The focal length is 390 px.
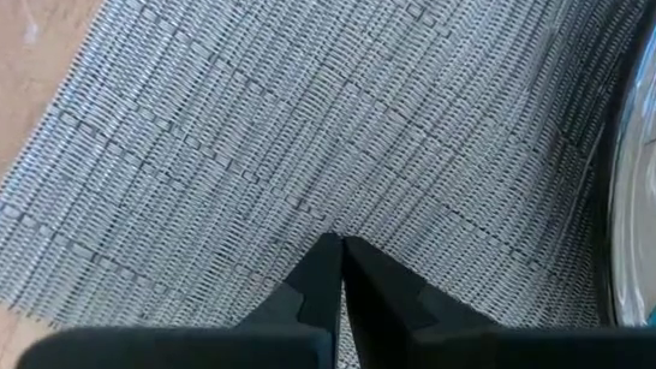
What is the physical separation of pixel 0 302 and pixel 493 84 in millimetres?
124

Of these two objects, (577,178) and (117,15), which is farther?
(577,178)

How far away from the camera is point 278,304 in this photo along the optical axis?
0.213ft

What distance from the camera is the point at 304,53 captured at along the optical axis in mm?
85

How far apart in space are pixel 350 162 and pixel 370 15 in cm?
3.3

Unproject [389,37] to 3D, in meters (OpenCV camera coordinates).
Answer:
(0.014, -0.033, 0.089)

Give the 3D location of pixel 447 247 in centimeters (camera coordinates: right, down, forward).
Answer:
(3.1, 1.6, 10.2)

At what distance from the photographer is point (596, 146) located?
104mm

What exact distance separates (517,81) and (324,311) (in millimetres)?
74

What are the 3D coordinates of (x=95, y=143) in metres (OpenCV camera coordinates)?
(-0.051, -0.009, 0.082)

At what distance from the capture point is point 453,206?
9.9 cm

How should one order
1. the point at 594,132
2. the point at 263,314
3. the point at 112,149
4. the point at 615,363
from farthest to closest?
the point at 594,132
the point at 112,149
the point at 263,314
the point at 615,363

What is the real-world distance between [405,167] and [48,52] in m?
0.08

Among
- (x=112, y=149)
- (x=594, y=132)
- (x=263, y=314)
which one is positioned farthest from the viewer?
(x=594, y=132)

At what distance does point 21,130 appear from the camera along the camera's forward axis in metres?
0.08

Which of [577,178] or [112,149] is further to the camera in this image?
[577,178]

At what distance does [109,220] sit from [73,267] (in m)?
0.01

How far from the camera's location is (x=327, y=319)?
6.1 cm

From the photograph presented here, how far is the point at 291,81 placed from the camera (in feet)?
0.28

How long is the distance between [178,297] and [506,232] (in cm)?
8.5

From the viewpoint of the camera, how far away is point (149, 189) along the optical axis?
3.32 inches

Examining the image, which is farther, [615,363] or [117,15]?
[117,15]

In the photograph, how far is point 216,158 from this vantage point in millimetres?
86
